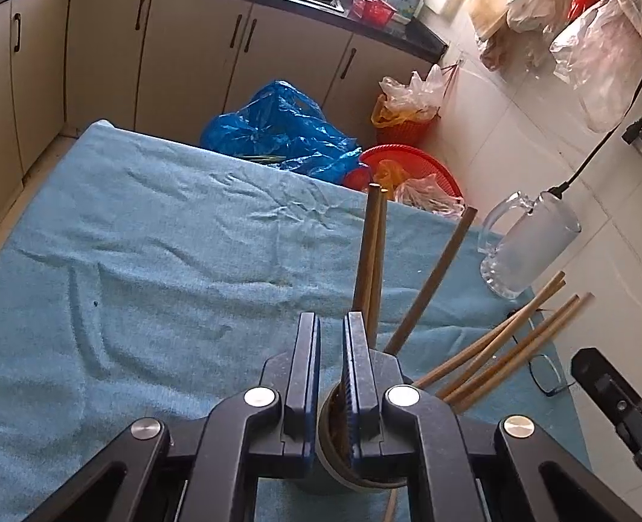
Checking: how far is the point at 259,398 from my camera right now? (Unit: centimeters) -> 8.3cm, roughly.
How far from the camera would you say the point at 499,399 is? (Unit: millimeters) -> I'd say 378mm.
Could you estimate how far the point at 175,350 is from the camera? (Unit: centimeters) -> Maybe 29.2cm.
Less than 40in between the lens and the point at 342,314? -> Yes.
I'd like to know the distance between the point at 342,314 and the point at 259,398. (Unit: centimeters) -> It's about 30.3cm.
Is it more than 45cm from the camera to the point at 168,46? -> Yes.
